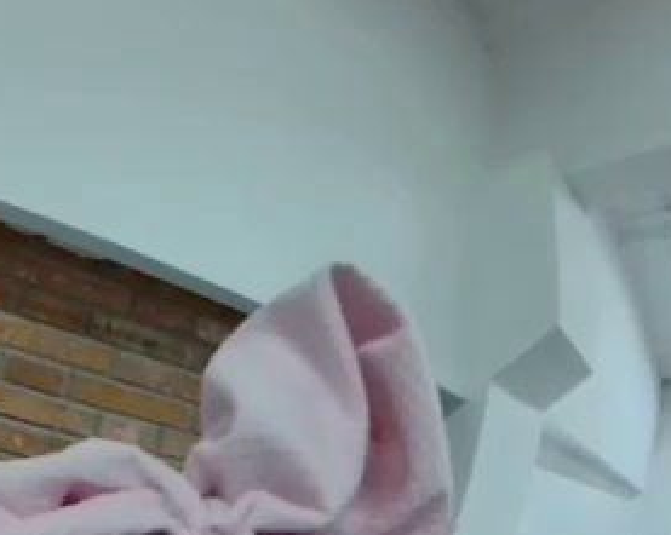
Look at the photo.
Estimate, in the real 3D scene, the distance from pixel (49, 347) to pixel (47, 424). In mm, please. No need to be exact. Format: JSON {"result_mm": 135}
Need depth of pixel (49, 347) from the camera. In mm, please. No need to be exact. Format: JSON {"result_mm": 457}
Camera distance of pixel (151, 49) in mm? No need to be exact. Format: JSON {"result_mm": 559}
Depth to pixel (371, 245), please. In mm, please. No need to be exact. Format: JSON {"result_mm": 791}
What's the distance from my viewpoint to pixel (129, 231) in mm? No need to be exact. Format: JSON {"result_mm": 468}
Check which of pixel (272, 39) and pixel (471, 456) is farther from the camera. Format: JSON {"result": "pixel (471, 456)"}
Find the real distance, not the image one, between pixel (371, 245) and pixel (129, 231). In mm, please. No need to be exact. Format: JSON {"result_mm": 482}
More than 970 millimeters between the camera and pixel (47, 424)? Format: JSON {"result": false}
